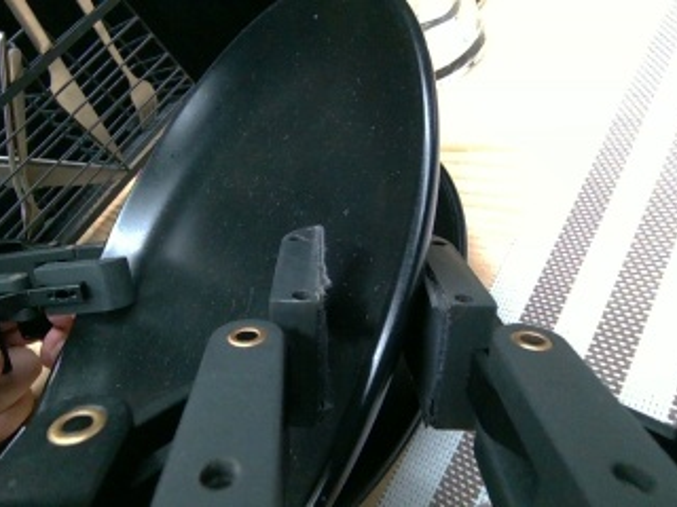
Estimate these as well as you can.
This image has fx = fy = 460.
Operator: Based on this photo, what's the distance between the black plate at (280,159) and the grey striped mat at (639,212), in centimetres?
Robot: 13.4 centimeters.
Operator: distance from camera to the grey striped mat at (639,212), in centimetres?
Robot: 15.7 centimeters.
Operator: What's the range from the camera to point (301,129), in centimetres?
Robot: 18.7 centimeters.
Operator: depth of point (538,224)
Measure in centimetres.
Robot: 17.5 centimeters.
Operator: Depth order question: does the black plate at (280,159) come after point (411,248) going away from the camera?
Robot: Yes.
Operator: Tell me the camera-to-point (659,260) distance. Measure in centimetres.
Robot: 14.5 centimeters.
